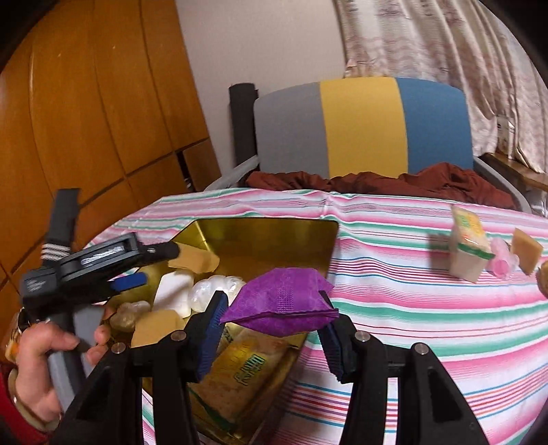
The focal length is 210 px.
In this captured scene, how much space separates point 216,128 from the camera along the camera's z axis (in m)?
1.351

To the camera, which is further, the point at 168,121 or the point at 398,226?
the point at 168,121

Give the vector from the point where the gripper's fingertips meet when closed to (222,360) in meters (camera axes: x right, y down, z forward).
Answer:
(-0.043, 0.075, 0.037)

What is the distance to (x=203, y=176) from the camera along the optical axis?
1.371 metres

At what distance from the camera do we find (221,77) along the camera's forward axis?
108.5 centimetres

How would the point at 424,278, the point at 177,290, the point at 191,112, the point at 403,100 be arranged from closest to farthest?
the point at 424,278, the point at 177,290, the point at 403,100, the point at 191,112

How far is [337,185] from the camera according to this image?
1.609 ft

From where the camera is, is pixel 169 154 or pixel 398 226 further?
pixel 169 154

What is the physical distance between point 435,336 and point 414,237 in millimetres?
183

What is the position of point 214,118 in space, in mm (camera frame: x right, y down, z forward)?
(-392, -867, 1302)

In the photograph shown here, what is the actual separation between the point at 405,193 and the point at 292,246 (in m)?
0.316

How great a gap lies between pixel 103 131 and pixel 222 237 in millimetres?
910

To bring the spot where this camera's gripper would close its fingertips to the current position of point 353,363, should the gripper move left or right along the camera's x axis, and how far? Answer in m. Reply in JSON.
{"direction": "right", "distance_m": 0.031}

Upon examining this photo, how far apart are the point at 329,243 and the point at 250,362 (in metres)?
0.197

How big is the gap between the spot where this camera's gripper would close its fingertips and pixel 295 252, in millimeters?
197

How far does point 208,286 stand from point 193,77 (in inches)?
62.78

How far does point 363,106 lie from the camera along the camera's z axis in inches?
28.76

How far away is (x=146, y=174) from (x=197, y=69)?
0.898m

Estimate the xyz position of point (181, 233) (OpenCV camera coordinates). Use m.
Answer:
(-0.161, -0.009, 0.365)

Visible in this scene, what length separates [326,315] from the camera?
0.280 ft

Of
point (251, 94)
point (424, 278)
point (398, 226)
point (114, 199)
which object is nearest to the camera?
point (424, 278)

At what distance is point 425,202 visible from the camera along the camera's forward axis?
0.360 meters

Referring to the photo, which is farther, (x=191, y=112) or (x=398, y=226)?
(x=191, y=112)

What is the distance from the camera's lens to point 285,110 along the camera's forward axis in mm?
907

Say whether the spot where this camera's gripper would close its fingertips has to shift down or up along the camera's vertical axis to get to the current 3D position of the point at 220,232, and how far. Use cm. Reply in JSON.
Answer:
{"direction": "up", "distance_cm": 4.7}

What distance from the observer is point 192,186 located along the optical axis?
1.285 m

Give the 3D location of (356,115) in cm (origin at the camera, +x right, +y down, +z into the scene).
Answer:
(39.0, -55.1, 76.1)
